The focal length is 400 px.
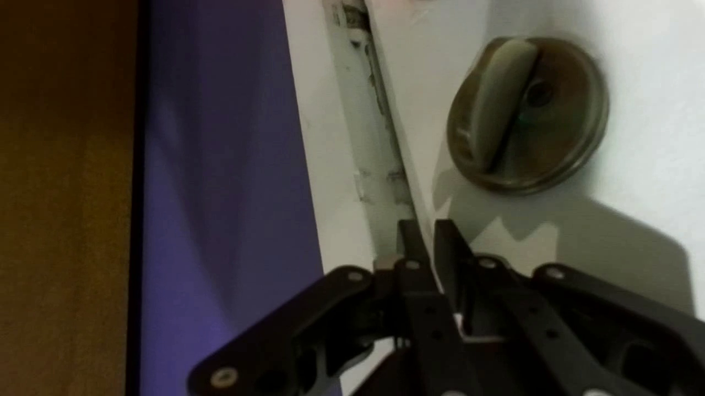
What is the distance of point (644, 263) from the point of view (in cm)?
12.9

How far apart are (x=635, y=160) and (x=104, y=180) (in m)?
0.499

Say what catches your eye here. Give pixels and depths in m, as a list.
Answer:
- round metal lock (562,131): 0.146 m

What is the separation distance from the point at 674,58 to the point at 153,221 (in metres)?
0.468

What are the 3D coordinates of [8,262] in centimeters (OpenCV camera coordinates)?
(-32.0, 5.7, 37.3)

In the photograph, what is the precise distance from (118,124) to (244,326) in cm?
34.6

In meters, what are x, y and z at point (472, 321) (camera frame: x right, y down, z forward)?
(0.036, 0.037, 0.125)

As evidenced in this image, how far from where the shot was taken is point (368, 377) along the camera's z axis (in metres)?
0.086

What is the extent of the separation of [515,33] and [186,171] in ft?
1.114

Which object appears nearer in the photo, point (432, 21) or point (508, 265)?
point (508, 265)

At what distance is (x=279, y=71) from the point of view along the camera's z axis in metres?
0.313

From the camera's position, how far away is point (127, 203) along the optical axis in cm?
46.8

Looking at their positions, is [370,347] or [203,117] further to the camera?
[203,117]

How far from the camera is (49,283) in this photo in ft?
1.273

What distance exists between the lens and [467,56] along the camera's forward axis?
0.191 meters

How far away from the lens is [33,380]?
1.166ft

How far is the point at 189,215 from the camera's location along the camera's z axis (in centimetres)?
39.1
